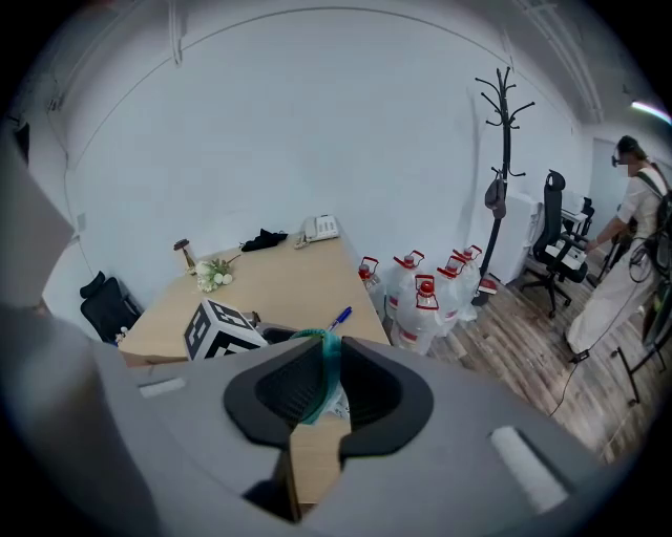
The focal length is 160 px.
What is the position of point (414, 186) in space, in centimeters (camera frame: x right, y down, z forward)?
(47.9, -47.3, 86.5)

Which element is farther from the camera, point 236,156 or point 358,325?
point 236,156

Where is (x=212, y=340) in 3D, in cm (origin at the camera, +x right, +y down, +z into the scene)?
(-12.3, 7.7, 12.6)

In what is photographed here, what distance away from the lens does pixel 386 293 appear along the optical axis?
1065 mm

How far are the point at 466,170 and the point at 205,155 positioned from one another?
1644 millimetres

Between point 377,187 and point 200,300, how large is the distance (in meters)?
1.012

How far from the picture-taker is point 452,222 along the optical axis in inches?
40.02

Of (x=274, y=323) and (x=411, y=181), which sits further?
(x=411, y=181)

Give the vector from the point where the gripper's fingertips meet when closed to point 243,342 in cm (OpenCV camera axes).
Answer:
(-9.3, 3.3, 4.0)

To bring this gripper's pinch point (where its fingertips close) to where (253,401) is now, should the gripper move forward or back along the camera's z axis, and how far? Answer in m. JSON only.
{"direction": "back", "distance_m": 0.067}

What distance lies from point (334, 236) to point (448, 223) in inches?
35.34

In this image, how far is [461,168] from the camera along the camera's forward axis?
0.827m

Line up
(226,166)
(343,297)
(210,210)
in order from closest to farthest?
(343,297)
(226,166)
(210,210)

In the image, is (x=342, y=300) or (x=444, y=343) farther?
(x=444, y=343)

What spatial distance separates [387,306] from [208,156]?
145.0 centimetres

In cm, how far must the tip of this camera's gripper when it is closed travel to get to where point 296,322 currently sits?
28.5

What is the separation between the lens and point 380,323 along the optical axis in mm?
325

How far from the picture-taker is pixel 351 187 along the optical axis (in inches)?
32.67

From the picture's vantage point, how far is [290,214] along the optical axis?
860mm

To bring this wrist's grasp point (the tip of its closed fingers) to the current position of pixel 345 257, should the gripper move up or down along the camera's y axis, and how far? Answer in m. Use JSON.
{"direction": "up", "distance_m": 0.074}

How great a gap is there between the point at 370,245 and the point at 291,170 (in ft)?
2.120

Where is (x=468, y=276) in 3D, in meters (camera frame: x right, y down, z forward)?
(0.843, 0.085, 0.838)

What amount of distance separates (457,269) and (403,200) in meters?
0.523

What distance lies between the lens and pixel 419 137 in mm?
727

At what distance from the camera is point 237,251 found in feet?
2.746

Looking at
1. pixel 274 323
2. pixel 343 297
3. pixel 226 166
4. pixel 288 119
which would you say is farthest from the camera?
pixel 226 166

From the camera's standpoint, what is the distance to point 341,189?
830 millimetres
